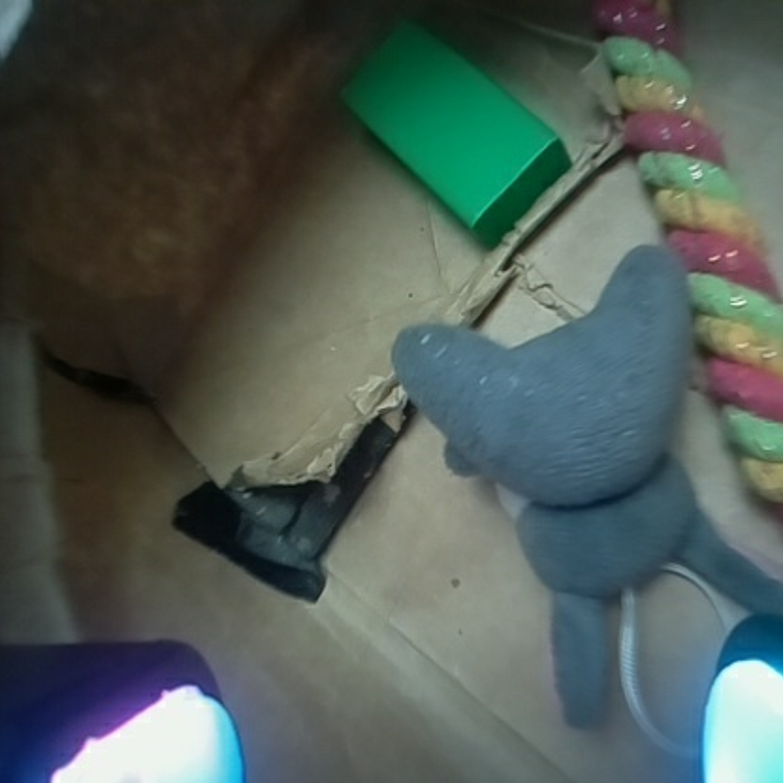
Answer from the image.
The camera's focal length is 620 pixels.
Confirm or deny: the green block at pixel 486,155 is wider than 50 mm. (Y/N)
N
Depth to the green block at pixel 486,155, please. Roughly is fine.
148 mm
